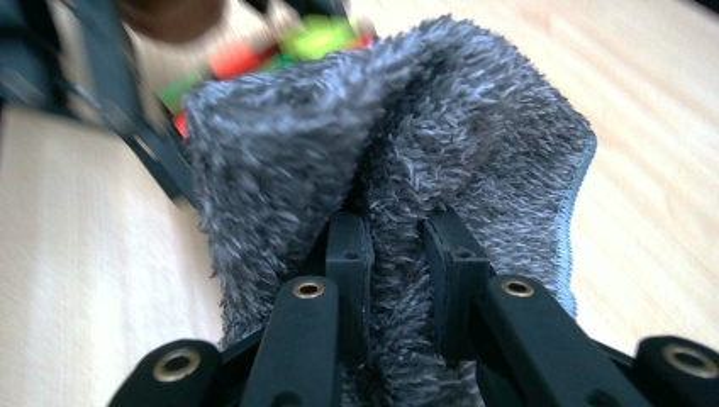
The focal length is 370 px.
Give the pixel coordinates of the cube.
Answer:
(319, 39)

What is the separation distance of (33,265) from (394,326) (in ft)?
0.60

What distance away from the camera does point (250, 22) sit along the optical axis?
303 mm

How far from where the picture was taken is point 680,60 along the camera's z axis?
31.4cm

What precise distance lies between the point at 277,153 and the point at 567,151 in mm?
79

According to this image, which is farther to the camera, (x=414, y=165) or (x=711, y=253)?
(x=711, y=253)

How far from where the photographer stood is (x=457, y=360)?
0.07 meters

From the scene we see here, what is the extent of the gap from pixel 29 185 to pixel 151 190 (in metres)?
0.06

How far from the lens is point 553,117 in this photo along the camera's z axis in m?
0.10

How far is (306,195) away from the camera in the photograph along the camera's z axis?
0.08 m

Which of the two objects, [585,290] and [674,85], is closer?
[585,290]

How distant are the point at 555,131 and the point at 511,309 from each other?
59 millimetres

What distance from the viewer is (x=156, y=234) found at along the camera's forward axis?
7.27 inches

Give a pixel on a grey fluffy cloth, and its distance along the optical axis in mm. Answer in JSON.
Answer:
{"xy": [407, 161], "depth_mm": 84}

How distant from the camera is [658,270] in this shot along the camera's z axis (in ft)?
0.63

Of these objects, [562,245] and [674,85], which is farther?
[674,85]

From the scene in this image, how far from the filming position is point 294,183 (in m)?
0.08

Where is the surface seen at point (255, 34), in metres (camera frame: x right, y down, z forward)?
(-0.083, -0.134, 0.293)

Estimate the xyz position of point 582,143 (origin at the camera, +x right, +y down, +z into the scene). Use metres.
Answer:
(0.063, -0.017, 0.103)
